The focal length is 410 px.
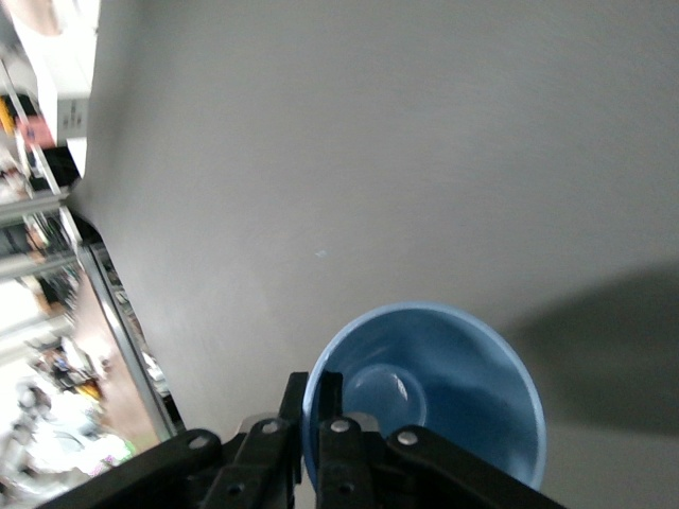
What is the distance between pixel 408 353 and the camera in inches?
7.79

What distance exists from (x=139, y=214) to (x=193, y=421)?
51.7 centimetres

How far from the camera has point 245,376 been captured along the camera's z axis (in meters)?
0.613

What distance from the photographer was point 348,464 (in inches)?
3.71

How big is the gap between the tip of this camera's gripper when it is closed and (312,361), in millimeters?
287

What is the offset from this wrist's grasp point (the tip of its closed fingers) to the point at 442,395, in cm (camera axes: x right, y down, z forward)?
(5.9, 0.4, 3.7)

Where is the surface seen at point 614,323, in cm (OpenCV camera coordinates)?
(13.6, 3.2, 20.3)

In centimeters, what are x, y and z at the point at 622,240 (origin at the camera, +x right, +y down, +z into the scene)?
(13.0, -0.9, 19.0)

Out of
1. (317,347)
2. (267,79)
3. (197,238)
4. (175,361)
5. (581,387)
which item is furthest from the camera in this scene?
(175,361)

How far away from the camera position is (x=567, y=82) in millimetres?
187

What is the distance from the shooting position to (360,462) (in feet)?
0.311

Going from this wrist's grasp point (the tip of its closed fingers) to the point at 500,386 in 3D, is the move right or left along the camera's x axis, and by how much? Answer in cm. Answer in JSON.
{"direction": "right", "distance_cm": 7.5}

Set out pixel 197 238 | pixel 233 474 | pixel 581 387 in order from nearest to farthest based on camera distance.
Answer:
pixel 233 474 < pixel 581 387 < pixel 197 238

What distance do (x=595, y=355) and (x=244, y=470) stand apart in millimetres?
198

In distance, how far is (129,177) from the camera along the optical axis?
750 mm

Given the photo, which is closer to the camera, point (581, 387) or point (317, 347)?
point (581, 387)

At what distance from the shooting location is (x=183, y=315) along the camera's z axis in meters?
0.765

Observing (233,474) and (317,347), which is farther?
(317,347)

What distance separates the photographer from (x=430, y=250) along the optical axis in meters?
0.278

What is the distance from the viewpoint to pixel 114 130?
0.741 m

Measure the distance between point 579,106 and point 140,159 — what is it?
0.666 meters

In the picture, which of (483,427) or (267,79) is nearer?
(483,427)

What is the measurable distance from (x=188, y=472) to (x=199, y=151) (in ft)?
1.490

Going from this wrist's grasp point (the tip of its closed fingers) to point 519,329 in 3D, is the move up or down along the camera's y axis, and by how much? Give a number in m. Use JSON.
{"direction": "up", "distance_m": 0.020}

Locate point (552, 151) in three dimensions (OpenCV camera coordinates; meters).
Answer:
(0.103, -0.053, 0.201)

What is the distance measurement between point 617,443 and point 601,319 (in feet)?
0.238

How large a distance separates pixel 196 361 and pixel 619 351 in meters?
0.738
